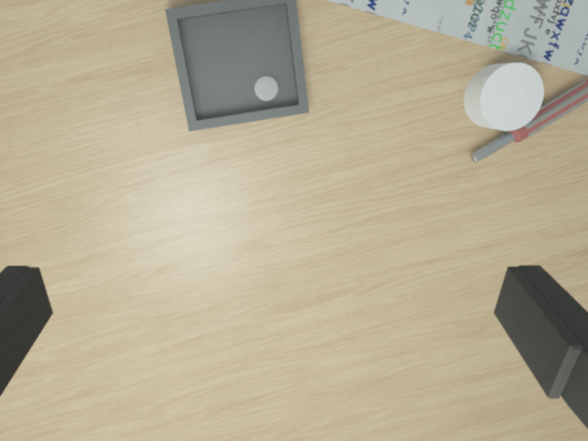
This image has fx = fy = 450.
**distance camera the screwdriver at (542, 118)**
About 38 centimetres.

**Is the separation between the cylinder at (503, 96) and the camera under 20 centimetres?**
nope

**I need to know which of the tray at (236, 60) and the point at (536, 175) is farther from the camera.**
I think the point at (536, 175).

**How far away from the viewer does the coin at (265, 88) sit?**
Estimated at 36 centimetres.

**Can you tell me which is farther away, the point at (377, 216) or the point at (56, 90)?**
The farther one is the point at (377, 216).

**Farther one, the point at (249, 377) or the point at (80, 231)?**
My answer is the point at (249, 377).

